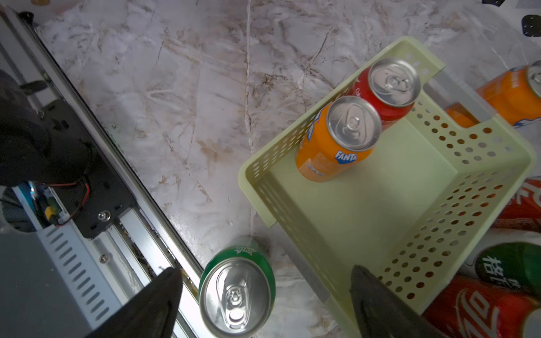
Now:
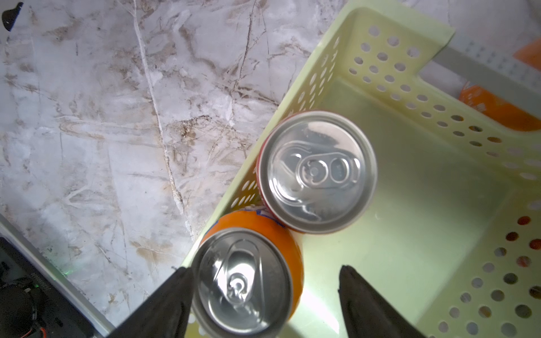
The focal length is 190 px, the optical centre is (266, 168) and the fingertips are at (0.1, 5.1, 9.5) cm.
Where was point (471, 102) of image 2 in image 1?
[449, 111]
